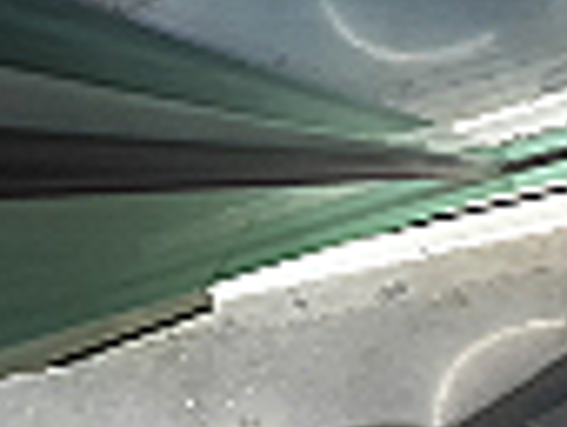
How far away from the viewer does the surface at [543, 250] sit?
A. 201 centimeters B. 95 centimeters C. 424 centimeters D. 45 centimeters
B

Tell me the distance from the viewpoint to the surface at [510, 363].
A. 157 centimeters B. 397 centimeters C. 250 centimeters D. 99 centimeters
D

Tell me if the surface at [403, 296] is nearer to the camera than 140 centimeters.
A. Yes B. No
A

